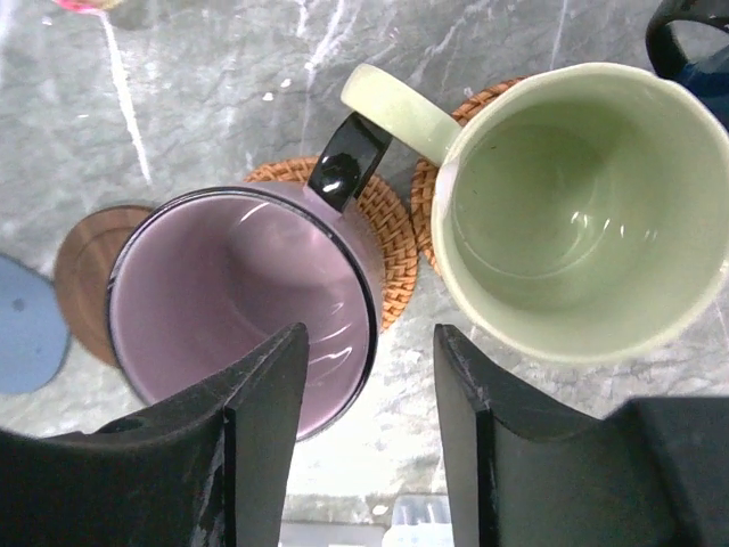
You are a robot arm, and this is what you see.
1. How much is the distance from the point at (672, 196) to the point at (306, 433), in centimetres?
Just about 14.4 cm.
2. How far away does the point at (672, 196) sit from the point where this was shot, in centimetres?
Its depth is about 15.7 cm.
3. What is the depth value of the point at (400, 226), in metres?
0.236 m or so.
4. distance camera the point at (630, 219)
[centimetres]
Roughly 19.3 cm.
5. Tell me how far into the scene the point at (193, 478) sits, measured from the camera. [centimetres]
Around 6.6 cm.
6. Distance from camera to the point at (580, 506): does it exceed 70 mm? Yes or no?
No
